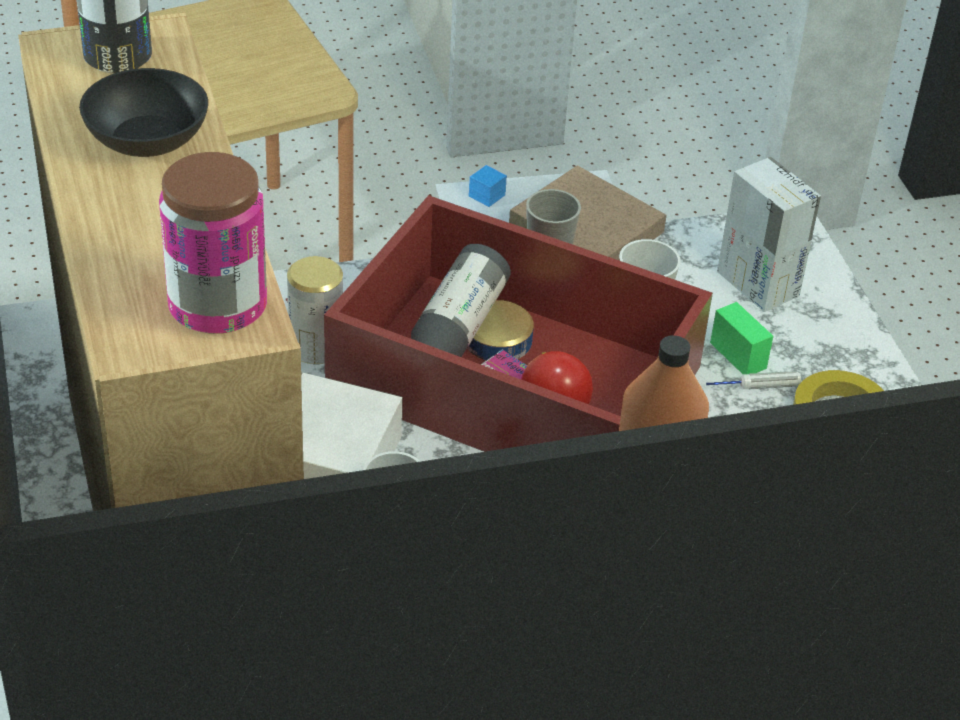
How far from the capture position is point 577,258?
2256mm

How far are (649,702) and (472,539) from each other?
13.79 inches

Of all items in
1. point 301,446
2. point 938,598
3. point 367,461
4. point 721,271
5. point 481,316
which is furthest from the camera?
point 721,271

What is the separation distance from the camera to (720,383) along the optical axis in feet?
7.39

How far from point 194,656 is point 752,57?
2954mm

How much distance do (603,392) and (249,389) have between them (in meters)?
0.77

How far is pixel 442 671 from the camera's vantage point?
68.97 inches

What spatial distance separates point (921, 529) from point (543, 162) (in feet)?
7.42

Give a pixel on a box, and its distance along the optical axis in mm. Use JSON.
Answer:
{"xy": [741, 339], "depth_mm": 2258}

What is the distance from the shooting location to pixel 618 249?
240.2cm

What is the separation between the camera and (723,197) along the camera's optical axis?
3.90 m

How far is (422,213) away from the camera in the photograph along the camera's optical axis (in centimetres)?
229.4

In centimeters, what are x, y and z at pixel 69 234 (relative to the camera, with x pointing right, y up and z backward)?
(-36.0, 11.0, -163.4)

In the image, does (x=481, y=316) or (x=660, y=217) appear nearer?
(x=481, y=316)

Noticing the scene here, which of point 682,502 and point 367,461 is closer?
point 682,502

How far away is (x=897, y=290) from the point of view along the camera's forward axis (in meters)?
3.70

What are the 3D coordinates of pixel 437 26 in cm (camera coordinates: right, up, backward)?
(-9.3, 73.1, -408.7)

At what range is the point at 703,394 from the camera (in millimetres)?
1891
